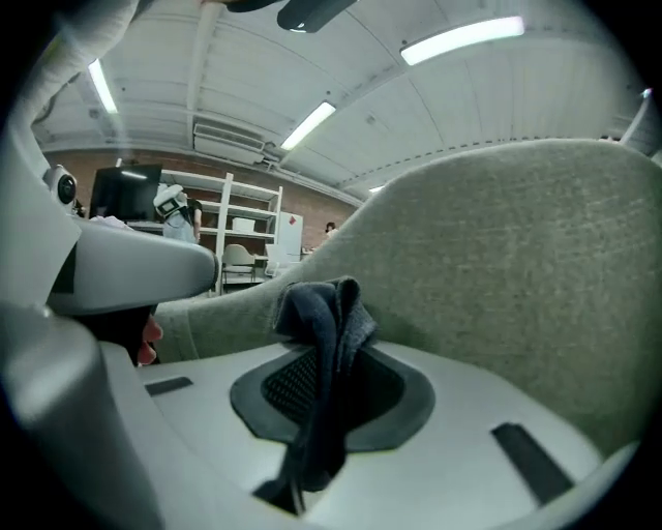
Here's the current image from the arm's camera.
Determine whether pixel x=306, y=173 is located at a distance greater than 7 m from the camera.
no
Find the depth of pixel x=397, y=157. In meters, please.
2.85 m
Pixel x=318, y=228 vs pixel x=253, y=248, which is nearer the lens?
pixel x=253, y=248
